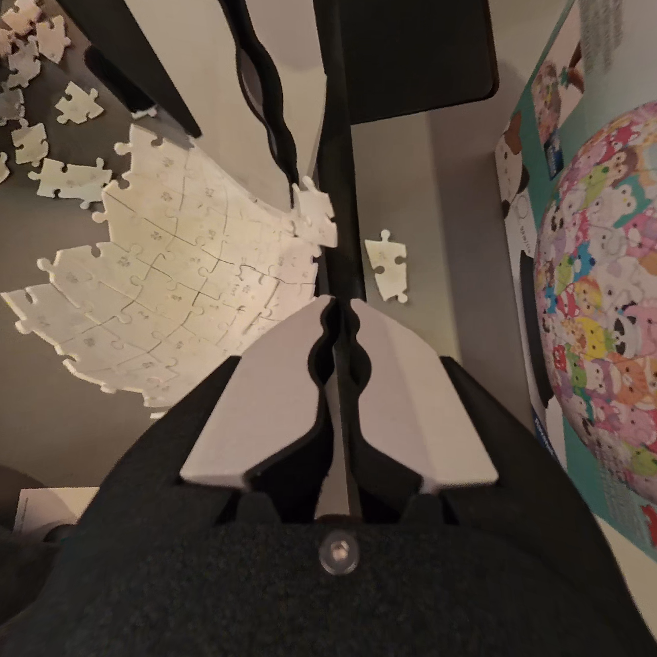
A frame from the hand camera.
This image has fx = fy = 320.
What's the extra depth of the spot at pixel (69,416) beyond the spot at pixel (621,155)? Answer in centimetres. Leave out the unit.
14.3

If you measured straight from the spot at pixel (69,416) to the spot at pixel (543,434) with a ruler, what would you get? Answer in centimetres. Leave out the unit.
30.3

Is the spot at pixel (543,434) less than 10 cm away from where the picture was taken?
No.

